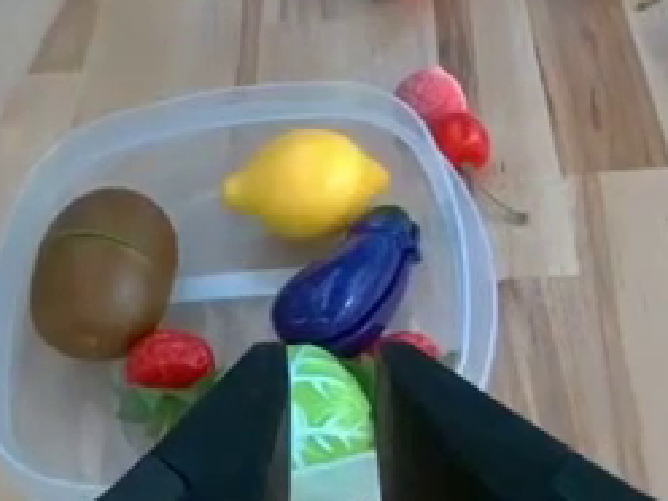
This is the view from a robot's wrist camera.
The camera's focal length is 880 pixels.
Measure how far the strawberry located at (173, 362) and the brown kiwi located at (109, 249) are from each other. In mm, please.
around 46 mm

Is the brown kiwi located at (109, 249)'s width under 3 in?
yes

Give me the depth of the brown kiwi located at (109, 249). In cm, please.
around 31.2 cm

